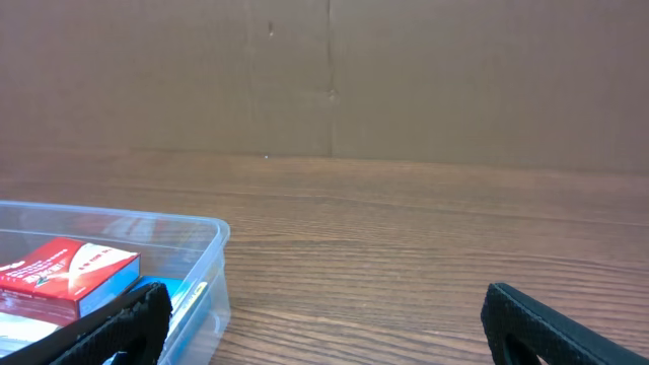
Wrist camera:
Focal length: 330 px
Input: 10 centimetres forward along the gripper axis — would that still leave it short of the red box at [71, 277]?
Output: yep
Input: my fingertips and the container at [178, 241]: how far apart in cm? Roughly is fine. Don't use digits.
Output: twenty-three centimetres
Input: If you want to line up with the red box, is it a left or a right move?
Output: left
